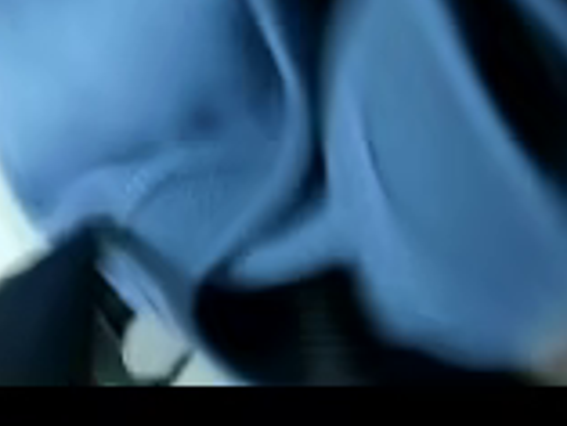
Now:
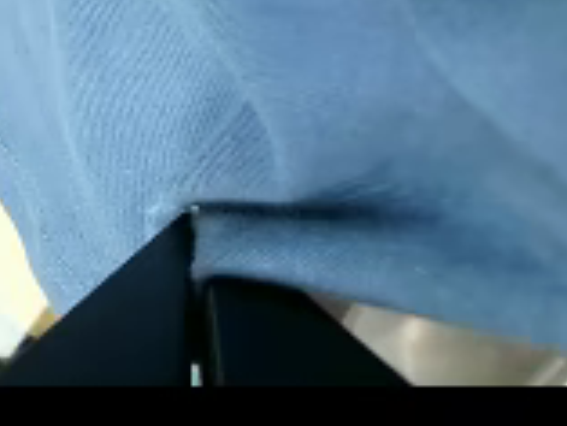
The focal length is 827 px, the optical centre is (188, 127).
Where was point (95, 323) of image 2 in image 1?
on the gripper
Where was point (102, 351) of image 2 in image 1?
on the gripper
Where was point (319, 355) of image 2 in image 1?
on the gripper
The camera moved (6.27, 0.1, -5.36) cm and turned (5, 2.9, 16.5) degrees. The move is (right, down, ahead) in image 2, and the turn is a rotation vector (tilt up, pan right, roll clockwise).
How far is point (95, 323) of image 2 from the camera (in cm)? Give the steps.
Match in image 1: it moves with the camera, so can't triangulate
Depth: about 14.0 cm
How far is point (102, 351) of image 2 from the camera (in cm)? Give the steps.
Match in image 1: it moves with the camera, so can't triangulate
Depth: about 13.1 cm
